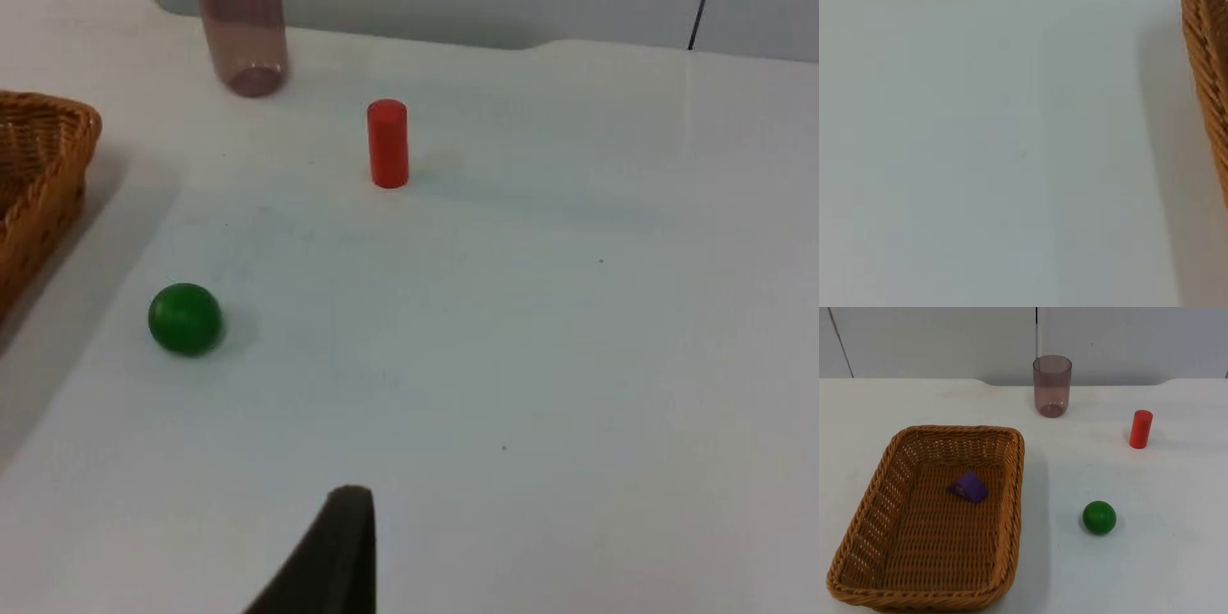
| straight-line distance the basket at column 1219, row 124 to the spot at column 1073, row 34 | 174 millimeters. |
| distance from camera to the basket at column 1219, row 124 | 459 millimeters. |
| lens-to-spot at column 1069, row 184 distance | 513 millimeters. |
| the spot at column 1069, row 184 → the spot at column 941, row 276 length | 96 millimeters. |
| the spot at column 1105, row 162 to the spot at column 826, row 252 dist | 174 millimeters. |
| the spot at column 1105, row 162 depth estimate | 522 millimeters. |
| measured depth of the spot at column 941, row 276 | 474 millimeters. |
